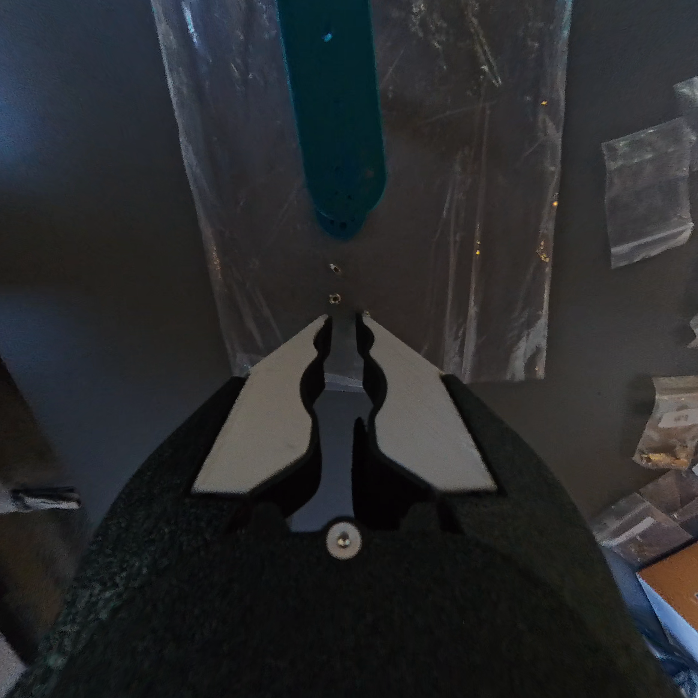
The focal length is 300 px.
Could you estimate how far the spot at pixel (166, 322) is from the camera?
a. 6 inches
b. 4 inches
c. 3 inches
d. 2 inches

a. 6 inches

What's the depth of the spot at pixel (122, 438) in this frame?
a. 7 inches
b. 14 inches
c. 28 inches

a. 7 inches

Given the spot at pixel (222, 174) and the spot at pixel (648, 409), return the one closer to the camera.
a. the spot at pixel (222, 174)
b. the spot at pixel (648, 409)

a. the spot at pixel (222, 174)

Need to know the nearer one: the spot at pixel (519, 209) or the spot at pixel (201, 77).
a. the spot at pixel (201, 77)
b. the spot at pixel (519, 209)

a. the spot at pixel (201, 77)

Is it more than 9.8 inches from the camera to the spot at pixel (465, 129)?
a. No
b. Yes

a. No

